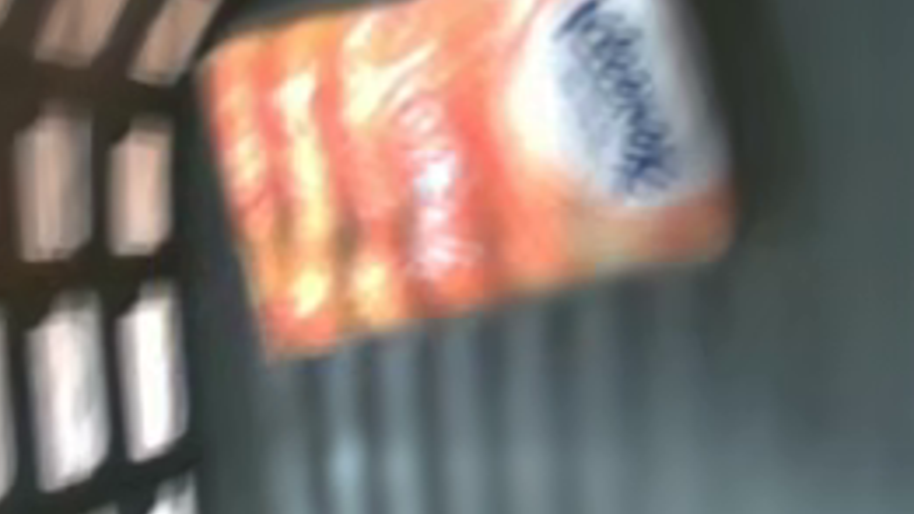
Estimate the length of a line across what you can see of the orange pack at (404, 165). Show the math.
True size ≈ 7.5 cm
Edges: (232, 216), (703, 78)
Apparent size = sqrt((703 - 232)^2 + (216 - 78)^2) = 491 px
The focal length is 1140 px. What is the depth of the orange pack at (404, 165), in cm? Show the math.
Depth = focal length * true size / apparent size = 1140 * 7.5 / 491 = 17.4 cm
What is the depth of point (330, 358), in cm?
21.2
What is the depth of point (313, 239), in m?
0.179
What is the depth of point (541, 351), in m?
0.201
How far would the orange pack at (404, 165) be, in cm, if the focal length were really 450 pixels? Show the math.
Depth = focal length * true size / apparent size = 450 * 7.5 / 491 = 6.9 cm
